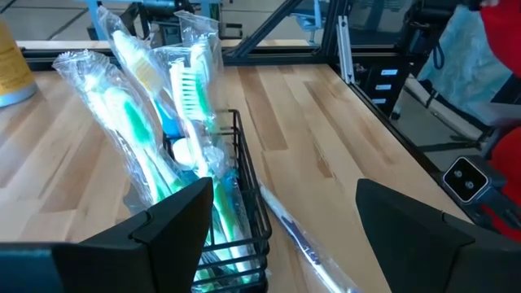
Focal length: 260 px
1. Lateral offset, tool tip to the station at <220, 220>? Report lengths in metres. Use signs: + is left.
+0.041
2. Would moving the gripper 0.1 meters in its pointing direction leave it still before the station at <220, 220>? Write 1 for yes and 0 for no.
0
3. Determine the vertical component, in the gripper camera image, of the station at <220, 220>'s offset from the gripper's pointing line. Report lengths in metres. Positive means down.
+0.058
